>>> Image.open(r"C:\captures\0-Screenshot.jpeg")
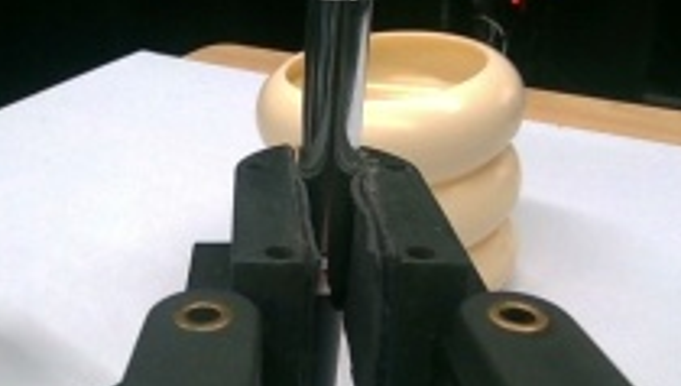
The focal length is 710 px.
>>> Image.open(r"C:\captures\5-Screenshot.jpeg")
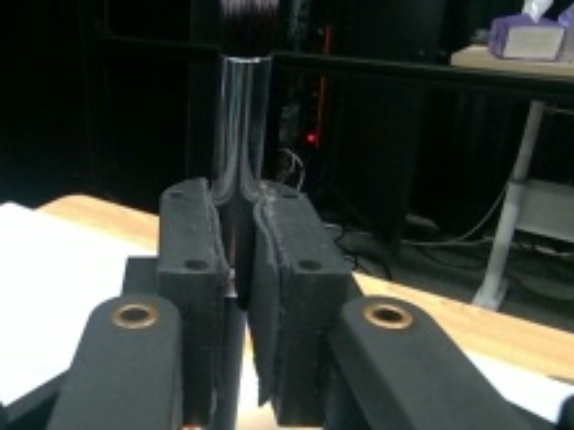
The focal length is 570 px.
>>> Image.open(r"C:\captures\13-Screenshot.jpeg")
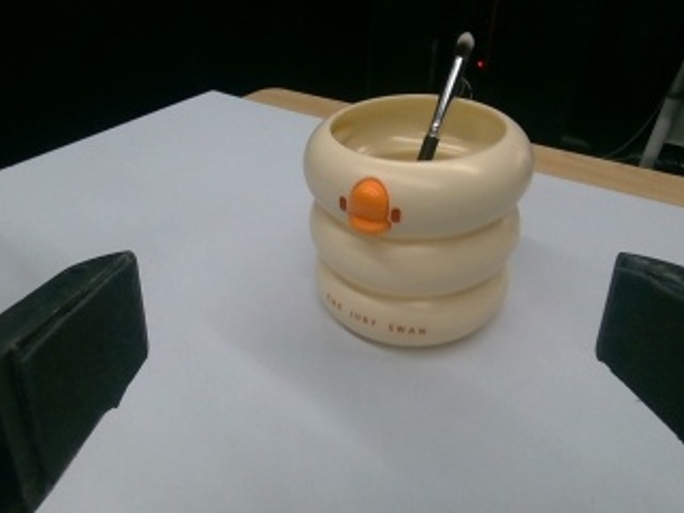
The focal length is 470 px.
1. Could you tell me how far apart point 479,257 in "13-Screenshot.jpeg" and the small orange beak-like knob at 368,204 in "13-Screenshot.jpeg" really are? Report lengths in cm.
The actual distance between point 479,257 in "13-Screenshot.jpeg" and the small orange beak-like knob at 368,204 in "13-Screenshot.jpeg" is close to 5.8 cm.
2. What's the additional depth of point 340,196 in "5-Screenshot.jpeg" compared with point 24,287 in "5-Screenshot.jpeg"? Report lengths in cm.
The range offset of point 340,196 in "5-Screenshot.jpeg" beyond point 24,287 in "5-Screenshot.jpeg" is 157.8 cm.
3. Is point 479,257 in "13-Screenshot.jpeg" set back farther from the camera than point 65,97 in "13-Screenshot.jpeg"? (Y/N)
N
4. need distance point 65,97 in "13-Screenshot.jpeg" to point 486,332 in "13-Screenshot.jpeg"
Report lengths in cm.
The straight-line distance between point 65,97 in "13-Screenshot.jpeg" and point 486,332 in "13-Screenshot.jpeg" is 119.5 cm.
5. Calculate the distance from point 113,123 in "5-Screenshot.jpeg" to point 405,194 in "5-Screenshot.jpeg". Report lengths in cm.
As the crow flies, point 113,123 in "5-Screenshot.jpeg" to point 405,194 in "5-Screenshot.jpeg" is 84.2 cm.
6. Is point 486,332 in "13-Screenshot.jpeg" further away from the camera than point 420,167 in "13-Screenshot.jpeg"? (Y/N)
Y
